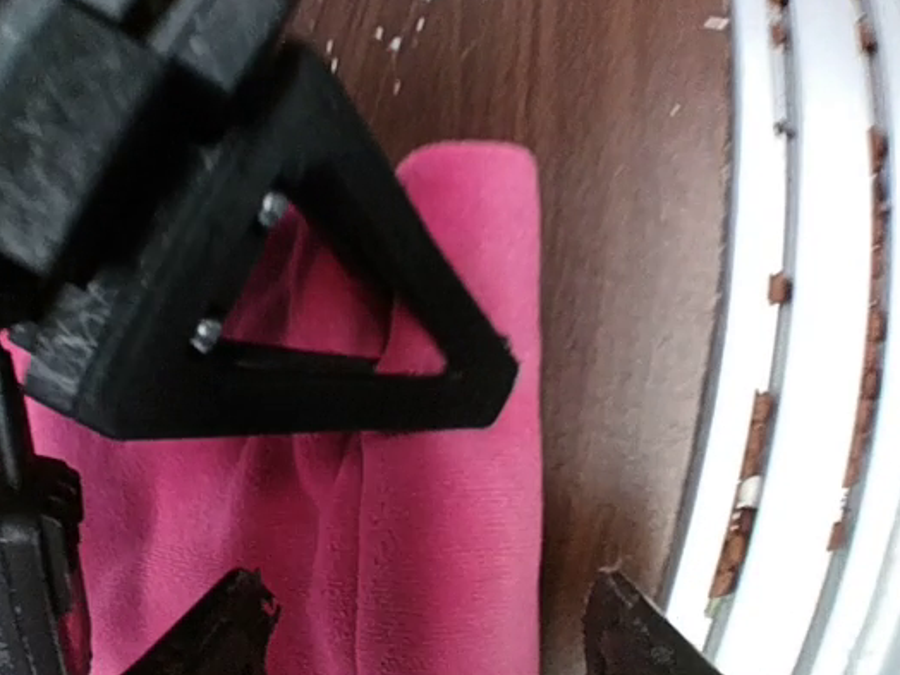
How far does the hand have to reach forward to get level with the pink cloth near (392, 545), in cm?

approx. 2.0 cm

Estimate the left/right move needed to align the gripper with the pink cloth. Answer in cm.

0.6 cm left

